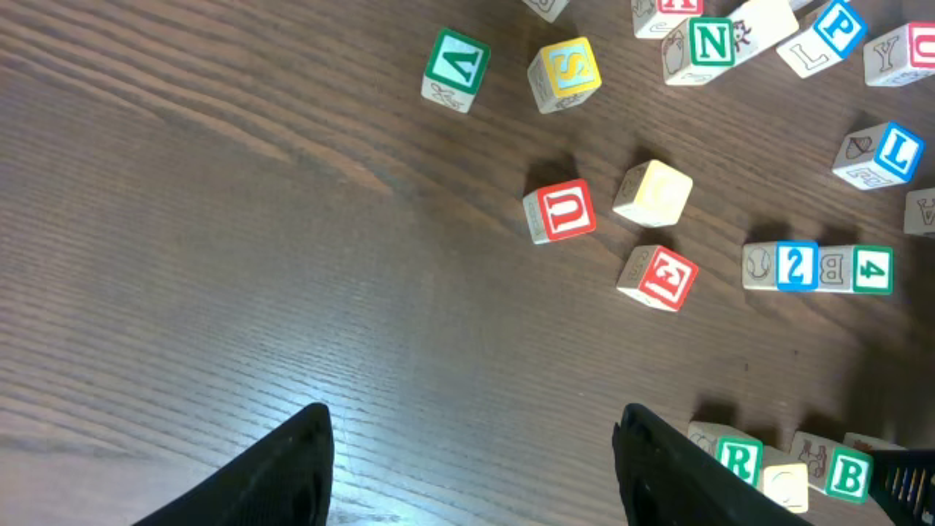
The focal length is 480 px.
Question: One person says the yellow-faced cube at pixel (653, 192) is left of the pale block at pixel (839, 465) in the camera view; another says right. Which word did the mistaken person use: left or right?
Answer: right

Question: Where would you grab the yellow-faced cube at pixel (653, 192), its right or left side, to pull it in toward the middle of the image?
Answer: left

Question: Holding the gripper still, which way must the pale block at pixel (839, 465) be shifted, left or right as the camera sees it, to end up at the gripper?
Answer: left

